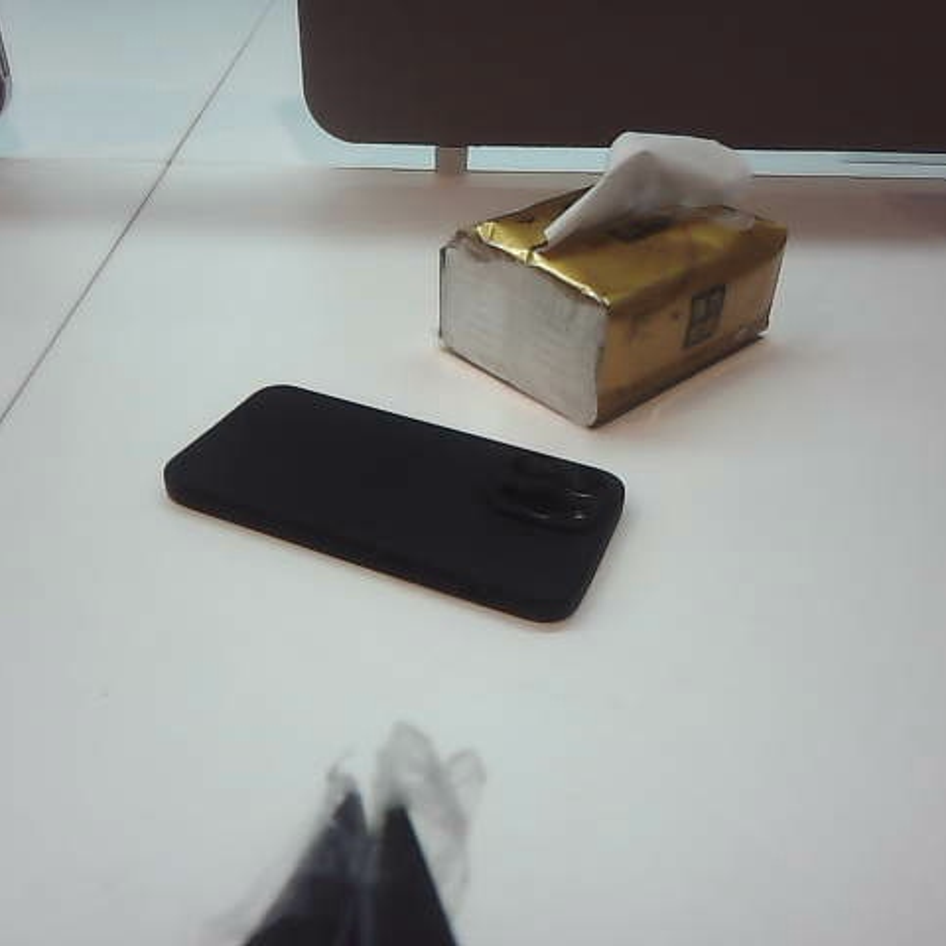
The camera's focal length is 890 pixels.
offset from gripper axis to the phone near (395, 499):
Left: 0.6 in, then down: 3.3 in.
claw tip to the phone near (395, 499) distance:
9.0 in.
